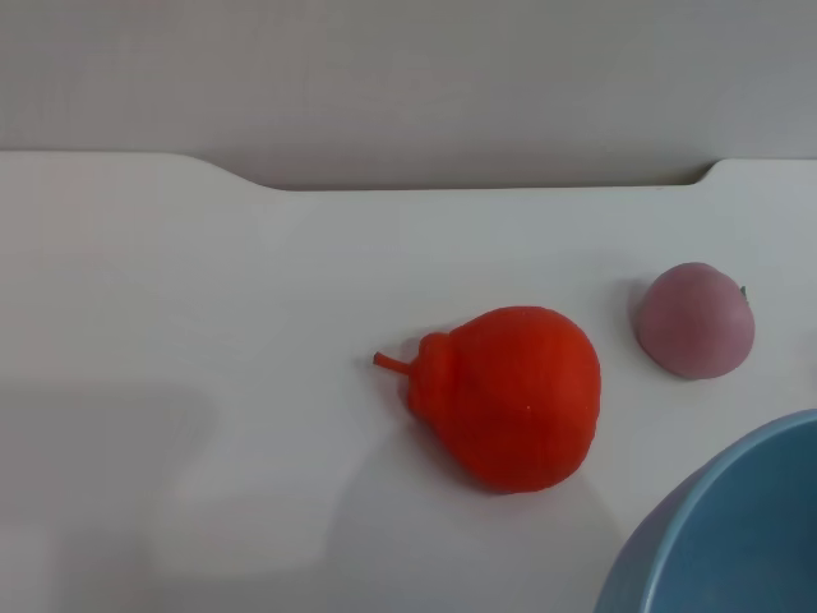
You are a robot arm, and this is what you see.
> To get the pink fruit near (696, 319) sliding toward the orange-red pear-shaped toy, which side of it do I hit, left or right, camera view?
Right
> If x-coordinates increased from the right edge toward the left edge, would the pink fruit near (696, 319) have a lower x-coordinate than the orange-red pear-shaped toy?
Yes
